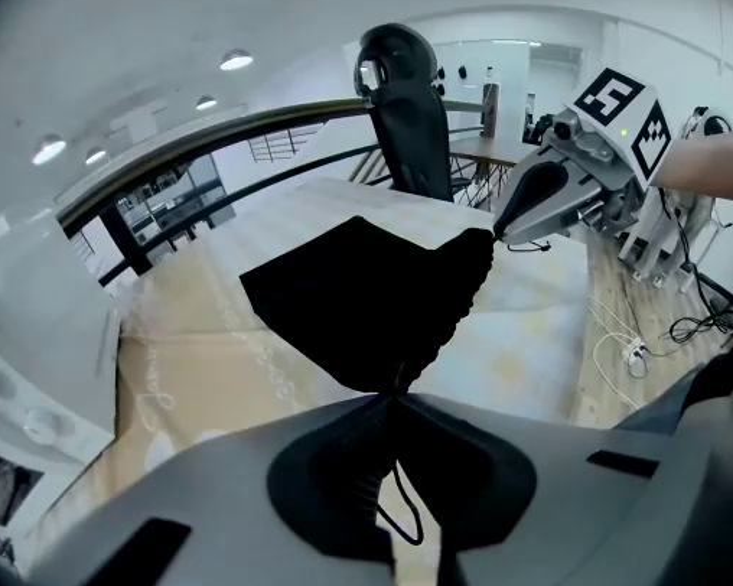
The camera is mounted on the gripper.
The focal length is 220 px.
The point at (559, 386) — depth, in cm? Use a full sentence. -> The range from the camera to the point at (559, 386) is 15.0 cm.
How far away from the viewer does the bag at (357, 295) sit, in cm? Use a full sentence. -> From the lens, the bag at (357, 295) is about 26.4 cm away.
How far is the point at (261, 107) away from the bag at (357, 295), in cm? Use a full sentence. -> The Euclidean distance from the point at (261, 107) to the bag at (357, 295) measures 627.7 cm.
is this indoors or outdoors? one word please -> indoors
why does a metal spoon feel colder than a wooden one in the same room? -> metal conducts heat away from your hand faster than wood does.
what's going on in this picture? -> two grippers are holding a black fabric item by its gathered edge over a table in a bright room with a railing behind it.
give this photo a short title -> grippers handling black fabric
